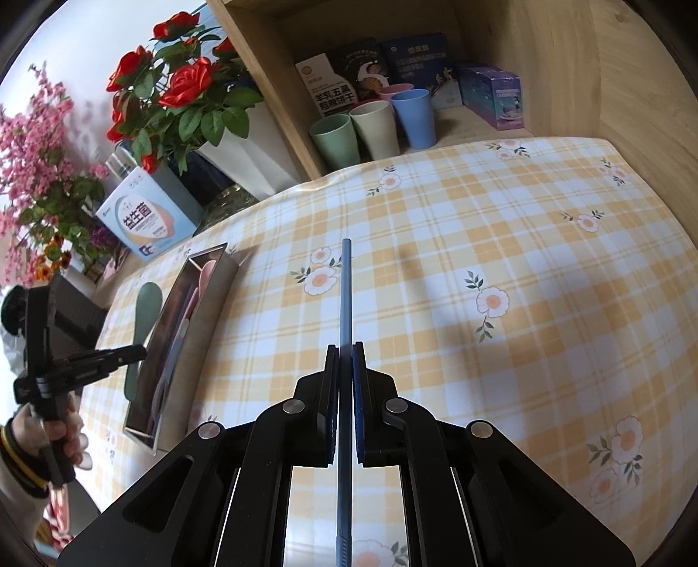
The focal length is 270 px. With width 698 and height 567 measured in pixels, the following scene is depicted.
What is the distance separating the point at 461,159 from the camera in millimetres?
331

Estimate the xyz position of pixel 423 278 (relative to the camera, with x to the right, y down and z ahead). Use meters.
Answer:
(0.074, -0.011, 0.244)

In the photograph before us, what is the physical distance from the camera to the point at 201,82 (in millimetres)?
207

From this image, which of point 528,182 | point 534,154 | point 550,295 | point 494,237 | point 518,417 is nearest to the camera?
point 518,417

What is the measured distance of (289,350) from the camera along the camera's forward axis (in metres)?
0.25

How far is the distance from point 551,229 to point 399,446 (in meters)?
0.27

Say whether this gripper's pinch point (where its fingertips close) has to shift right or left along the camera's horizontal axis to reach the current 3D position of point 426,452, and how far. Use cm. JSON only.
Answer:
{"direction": "right", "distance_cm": 1.9}

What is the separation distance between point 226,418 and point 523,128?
66.0 centimetres

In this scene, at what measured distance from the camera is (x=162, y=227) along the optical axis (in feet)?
1.85

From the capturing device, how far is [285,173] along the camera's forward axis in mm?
415

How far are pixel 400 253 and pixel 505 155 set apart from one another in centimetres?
23.9

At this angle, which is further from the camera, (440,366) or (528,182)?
(528,182)

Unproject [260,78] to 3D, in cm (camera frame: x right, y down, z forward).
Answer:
(-11.0, -27.5, 25.8)

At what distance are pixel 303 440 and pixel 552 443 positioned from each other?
0.18 m

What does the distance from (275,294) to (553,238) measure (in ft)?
1.02

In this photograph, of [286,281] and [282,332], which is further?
[286,281]

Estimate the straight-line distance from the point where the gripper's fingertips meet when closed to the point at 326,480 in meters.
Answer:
0.12

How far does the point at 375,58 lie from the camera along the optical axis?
379 millimetres

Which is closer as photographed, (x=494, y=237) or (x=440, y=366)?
(x=440, y=366)

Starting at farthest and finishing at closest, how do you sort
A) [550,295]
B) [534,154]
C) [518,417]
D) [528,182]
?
[534,154], [528,182], [550,295], [518,417]

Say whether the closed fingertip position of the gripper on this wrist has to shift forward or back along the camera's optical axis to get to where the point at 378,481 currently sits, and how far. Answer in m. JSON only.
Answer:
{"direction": "forward", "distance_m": 0.027}

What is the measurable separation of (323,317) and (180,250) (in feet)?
1.39

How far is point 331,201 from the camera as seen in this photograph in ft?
1.20

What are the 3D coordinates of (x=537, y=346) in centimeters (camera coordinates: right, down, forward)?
(15.0, 4.4, 16.7)

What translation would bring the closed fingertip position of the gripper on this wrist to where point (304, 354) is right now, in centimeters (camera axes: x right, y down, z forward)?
(-3.8, 2.3, 11.3)

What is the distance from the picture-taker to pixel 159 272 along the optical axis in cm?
49.0

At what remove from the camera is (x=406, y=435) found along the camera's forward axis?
6.4 centimetres
